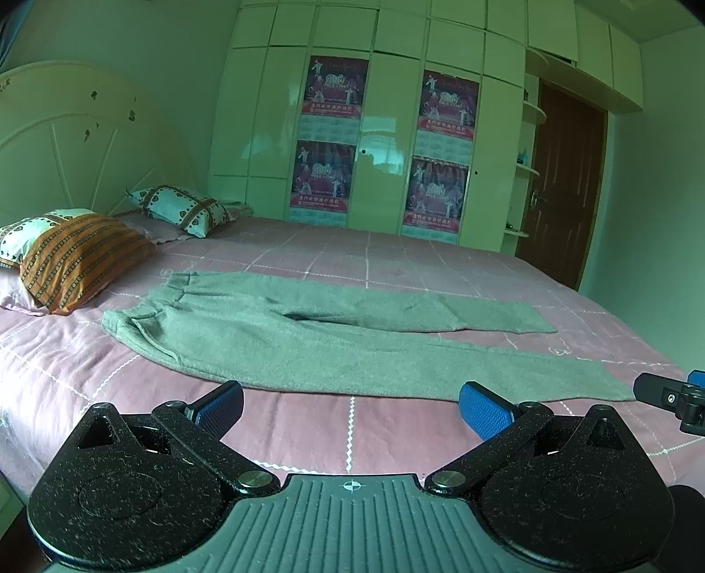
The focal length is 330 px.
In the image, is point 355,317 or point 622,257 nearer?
point 355,317

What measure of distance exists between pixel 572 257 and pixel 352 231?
2253 mm

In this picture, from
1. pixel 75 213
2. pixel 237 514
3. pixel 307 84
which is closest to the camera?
pixel 237 514

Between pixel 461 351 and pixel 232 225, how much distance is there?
107.7cm

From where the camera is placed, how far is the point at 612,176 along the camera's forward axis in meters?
2.161

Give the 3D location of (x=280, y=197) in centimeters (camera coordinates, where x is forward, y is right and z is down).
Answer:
(198.0, -45.8, -68.0)

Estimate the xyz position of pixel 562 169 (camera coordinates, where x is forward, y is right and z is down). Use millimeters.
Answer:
(2234, 1762, -1150)

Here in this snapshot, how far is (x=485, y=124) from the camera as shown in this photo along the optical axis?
70.20 inches

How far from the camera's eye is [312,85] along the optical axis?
1711 millimetres

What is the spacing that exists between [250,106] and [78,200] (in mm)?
1326

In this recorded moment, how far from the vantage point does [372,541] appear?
0.046m

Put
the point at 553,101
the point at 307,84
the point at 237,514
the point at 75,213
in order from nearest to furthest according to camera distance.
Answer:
the point at 237,514 < the point at 75,213 < the point at 307,84 < the point at 553,101

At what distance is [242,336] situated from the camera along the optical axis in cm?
46.2

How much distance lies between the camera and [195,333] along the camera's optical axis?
44.8 cm

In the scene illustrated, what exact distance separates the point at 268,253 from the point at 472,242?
5.171 ft

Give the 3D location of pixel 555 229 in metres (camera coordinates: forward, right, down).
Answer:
(2.432, 1.729, -0.660)

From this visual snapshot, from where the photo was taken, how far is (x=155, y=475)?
5.5cm

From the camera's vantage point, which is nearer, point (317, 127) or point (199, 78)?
point (199, 78)

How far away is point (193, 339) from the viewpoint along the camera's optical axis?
43.4cm

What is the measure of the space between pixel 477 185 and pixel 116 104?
202.6cm

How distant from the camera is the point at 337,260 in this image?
929 millimetres

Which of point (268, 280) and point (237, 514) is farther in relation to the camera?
point (268, 280)

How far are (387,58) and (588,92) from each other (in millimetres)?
1789
